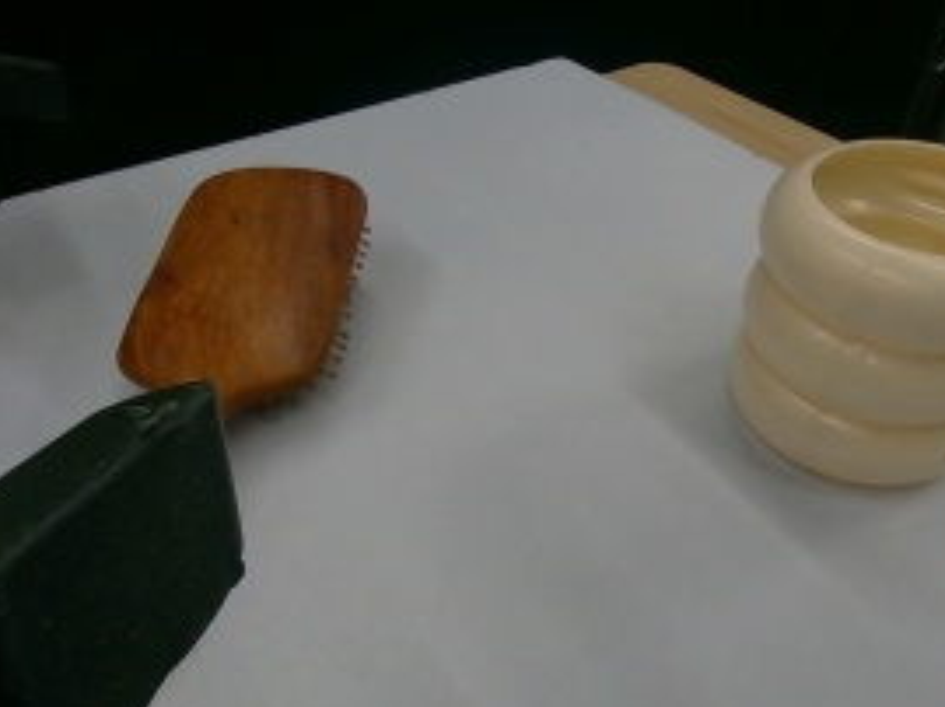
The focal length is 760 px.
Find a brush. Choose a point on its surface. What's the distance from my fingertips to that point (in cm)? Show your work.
Where the fingertips would meet: pixel (615, 464), depth ≈ 11.2 cm
Brush: pixel (243, 295), depth ≈ 29.7 cm
Forward = object depth - fingertip depth = 29.7 - 11.2 = 18.5 cm
Right of the fingertips ≈ -13.1 cm
Down from the fingertips ≈ -5.5 cm
Distance = √(forward² + right² + down²) = √(18.5² + (-13.1)² + (-5.5)²) = 23.3 cm
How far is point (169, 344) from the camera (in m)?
0.286
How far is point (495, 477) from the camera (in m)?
0.292
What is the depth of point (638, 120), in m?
0.516
